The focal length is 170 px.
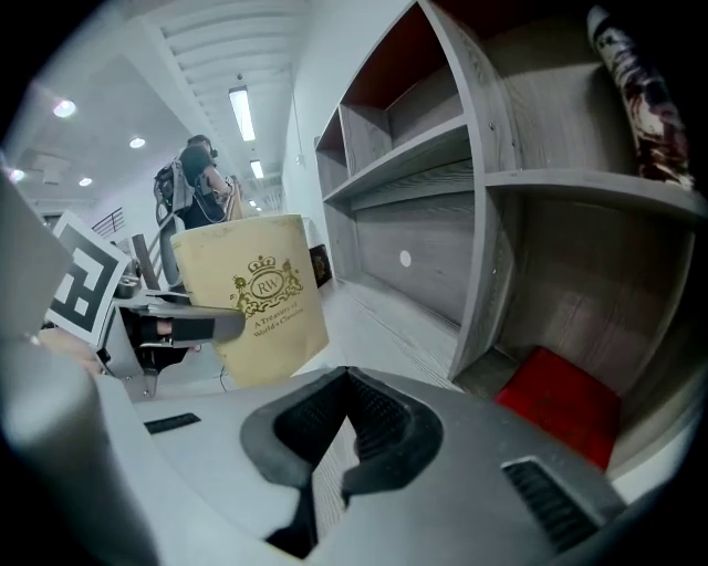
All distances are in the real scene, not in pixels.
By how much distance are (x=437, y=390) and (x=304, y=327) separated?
0.199 meters

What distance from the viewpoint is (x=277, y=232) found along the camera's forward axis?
0.631 feet

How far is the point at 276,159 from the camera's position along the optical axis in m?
2.912

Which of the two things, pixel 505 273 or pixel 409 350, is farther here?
pixel 409 350

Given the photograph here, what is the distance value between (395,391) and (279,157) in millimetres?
4162

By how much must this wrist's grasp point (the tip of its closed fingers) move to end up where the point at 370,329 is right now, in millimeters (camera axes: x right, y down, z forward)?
(49, 49, 269)

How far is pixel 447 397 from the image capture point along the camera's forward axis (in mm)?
65

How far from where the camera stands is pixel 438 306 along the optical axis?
0.394 m

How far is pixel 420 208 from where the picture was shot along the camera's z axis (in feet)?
1.201

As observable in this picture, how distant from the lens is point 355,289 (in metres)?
0.597

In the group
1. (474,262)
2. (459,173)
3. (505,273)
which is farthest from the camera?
(459,173)

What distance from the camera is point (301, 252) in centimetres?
22.5

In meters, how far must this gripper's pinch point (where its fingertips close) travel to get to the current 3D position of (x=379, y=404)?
0.039

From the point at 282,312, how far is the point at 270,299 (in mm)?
25

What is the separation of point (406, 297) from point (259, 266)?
41.3cm

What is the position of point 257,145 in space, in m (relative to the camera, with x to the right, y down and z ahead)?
(-1.725, -2.574, 2.277)

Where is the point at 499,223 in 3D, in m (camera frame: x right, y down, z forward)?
(0.160, -0.067, 0.139)

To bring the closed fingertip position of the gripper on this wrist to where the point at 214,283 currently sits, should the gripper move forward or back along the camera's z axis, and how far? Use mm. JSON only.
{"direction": "forward", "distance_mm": 34}

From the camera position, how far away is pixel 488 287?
16.4cm

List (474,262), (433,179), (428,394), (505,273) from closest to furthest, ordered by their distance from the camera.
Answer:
(428,394), (474,262), (505,273), (433,179)

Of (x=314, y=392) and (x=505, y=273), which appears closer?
(x=314, y=392)

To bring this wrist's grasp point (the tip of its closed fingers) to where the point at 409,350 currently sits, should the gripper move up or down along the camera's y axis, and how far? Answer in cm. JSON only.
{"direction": "down", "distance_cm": 7.2}

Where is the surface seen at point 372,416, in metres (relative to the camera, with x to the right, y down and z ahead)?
(0.012, 0.073, 0.079)

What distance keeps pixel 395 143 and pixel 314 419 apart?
0.537 meters

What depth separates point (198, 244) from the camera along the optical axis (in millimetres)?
127

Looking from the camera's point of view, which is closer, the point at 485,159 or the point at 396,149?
the point at 485,159

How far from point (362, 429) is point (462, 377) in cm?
22.3
